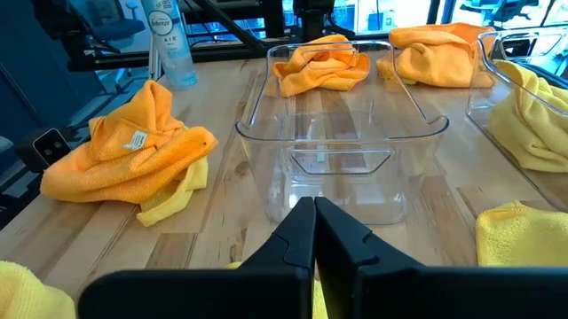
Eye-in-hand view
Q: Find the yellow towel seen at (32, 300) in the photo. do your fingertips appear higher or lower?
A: higher
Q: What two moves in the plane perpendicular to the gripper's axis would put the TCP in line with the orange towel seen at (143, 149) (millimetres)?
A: left by 169 and down by 44
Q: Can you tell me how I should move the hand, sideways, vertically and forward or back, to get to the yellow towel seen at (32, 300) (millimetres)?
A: left by 177, down by 96 and forward by 47
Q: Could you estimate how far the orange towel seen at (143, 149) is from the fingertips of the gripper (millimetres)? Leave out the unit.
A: 270
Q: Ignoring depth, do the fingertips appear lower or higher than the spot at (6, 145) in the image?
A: lower
